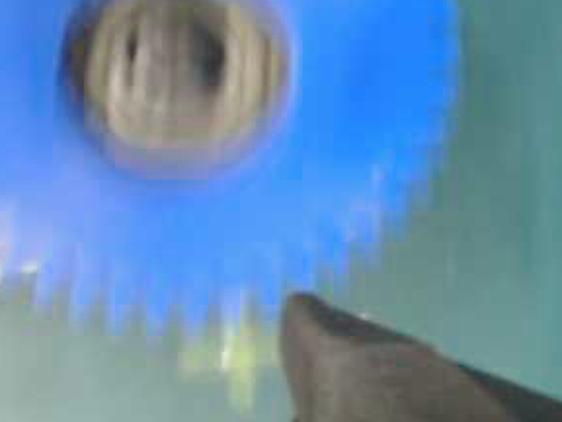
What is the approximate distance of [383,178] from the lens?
0.203m

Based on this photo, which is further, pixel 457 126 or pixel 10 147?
pixel 457 126

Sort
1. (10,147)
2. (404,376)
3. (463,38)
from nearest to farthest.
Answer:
(404,376), (10,147), (463,38)

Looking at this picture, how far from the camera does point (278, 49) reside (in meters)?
0.196

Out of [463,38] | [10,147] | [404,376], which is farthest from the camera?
[463,38]

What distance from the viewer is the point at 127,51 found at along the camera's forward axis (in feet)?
0.641

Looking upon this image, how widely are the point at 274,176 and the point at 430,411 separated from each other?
0.318 ft

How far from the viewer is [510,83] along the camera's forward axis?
27.7 centimetres

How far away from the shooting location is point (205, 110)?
200 millimetres

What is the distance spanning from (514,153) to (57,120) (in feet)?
0.396

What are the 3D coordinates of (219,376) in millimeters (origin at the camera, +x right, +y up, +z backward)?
(-14, -39, -297)

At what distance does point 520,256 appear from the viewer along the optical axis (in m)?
0.292

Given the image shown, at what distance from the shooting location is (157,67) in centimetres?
19.7

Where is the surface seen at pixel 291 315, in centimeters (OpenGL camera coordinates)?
(0.1, -1.2, -14.7)

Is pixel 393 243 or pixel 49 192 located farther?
pixel 393 243

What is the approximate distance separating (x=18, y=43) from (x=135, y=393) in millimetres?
126

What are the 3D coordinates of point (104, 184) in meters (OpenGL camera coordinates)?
(-0.028, 0.004, -0.200)

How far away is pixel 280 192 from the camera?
20.3 centimetres

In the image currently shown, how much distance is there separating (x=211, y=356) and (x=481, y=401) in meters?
0.187

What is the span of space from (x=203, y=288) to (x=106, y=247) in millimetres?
17

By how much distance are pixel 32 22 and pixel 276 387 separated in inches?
5.27

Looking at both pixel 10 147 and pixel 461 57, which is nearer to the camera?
pixel 10 147

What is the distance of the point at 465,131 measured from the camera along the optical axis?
280 millimetres
